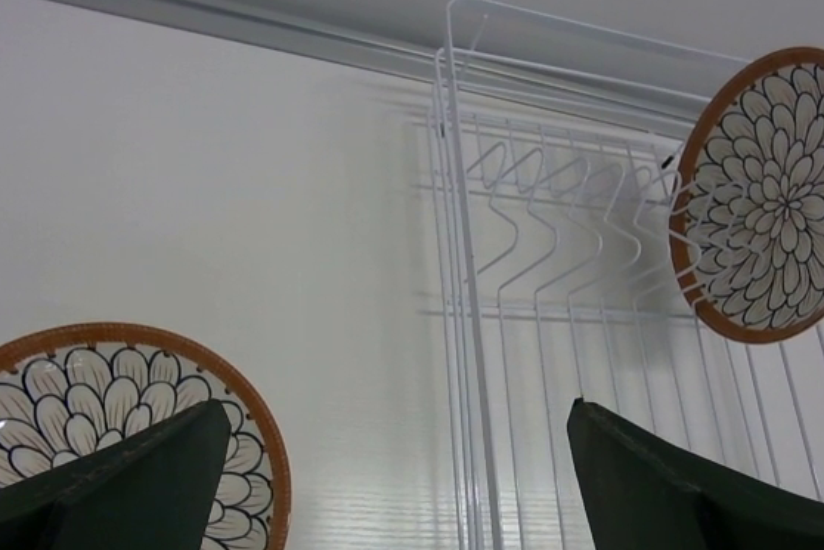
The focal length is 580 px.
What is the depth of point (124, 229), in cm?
39.0
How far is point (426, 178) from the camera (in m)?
0.480
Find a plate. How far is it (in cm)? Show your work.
Location: (780, 200)
Edges: (756, 342), (804, 47)
Size in the image = √((804 - 756)² + (342 - 47)²) = 299 px
Actual size ≈ 19.5 cm
Depth = focal length × actual size / size in the image = 580 × 19.5 / 299 = 37.8 cm
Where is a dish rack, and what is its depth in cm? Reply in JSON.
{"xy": [557, 189], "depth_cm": 51.8}
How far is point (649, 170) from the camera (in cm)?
55.2
